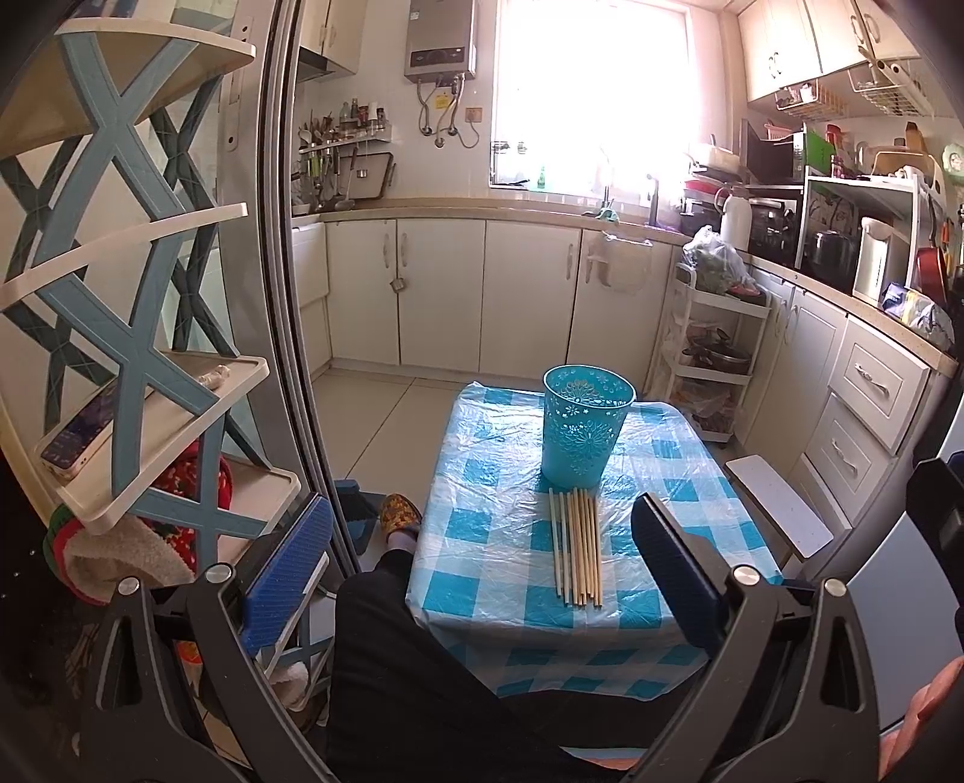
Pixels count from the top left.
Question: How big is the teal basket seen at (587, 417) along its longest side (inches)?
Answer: From one end to the other, the teal basket seen at (587, 417) is roughly 7.5in.

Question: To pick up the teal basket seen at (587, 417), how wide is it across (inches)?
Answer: A gripper closing on the teal basket seen at (587, 417) needs an opening of about 4.3in.

